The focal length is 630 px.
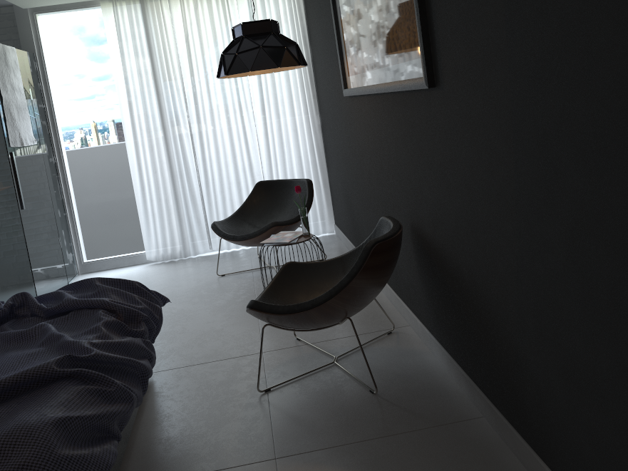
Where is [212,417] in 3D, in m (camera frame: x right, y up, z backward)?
(-0.46, -0.82, -2.94)

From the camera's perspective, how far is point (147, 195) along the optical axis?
19.6 ft

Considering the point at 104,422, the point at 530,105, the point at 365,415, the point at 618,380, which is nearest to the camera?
the point at 618,380

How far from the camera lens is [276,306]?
9.66 ft

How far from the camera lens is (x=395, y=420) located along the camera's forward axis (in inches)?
106

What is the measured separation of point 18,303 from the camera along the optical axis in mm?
2971

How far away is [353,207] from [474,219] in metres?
2.67

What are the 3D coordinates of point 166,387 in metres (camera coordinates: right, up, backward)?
(-0.76, -0.78, -3.32)

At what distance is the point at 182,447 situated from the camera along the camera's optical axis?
8.92 ft

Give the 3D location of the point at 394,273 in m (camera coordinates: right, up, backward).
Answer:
(0.49, -0.23, -3.88)

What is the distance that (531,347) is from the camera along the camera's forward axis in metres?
2.04

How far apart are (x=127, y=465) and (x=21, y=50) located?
158 inches

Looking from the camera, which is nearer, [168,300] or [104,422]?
[104,422]

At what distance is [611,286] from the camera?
1.51 metres

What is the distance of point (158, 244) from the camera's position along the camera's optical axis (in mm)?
6046

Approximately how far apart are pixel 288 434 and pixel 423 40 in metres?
1.71

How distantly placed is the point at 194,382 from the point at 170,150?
307cm

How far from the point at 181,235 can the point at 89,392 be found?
391 cm

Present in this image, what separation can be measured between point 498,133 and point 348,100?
2542mm

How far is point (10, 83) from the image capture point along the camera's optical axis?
4.84 metres

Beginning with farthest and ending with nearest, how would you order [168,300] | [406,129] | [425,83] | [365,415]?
[168,300] > [406,129] > [365,415] > [425,83]

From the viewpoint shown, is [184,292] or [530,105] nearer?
[530,105]
